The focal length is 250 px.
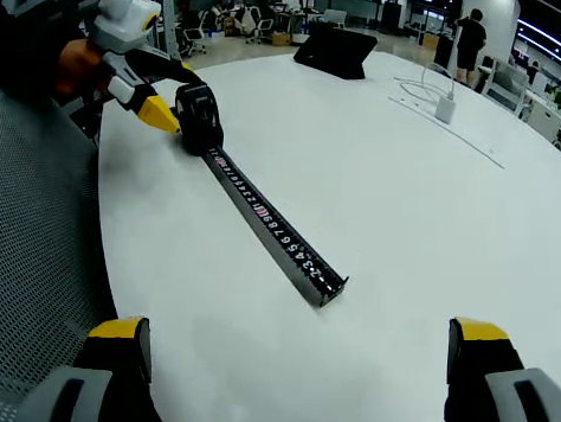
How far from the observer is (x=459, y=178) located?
30.2 cm

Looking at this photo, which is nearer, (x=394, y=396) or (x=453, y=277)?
(x=394, y=396)

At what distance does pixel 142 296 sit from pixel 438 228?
0.987 feet

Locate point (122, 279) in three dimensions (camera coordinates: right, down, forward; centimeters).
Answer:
(-14.4, 6.2, 19.1)

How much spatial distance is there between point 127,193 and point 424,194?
1.194 ft

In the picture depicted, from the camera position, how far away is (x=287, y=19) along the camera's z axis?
4.13m

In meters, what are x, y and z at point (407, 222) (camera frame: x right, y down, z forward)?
(0.135, 0.013, 0.244)

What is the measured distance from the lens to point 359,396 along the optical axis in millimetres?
135

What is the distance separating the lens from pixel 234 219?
24.3 cm

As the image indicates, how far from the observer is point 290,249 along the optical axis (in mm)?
204

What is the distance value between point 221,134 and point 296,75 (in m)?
0.36

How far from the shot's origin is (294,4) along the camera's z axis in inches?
175.67

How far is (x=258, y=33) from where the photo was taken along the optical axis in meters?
4.15

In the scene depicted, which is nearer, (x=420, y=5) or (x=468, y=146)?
(x=468, y=146)

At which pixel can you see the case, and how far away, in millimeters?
(198, 115), 285 millimeters

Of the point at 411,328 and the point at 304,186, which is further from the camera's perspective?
the point at 304,186

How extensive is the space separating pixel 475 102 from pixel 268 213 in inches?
32.79

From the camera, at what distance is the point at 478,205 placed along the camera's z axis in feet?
0.86
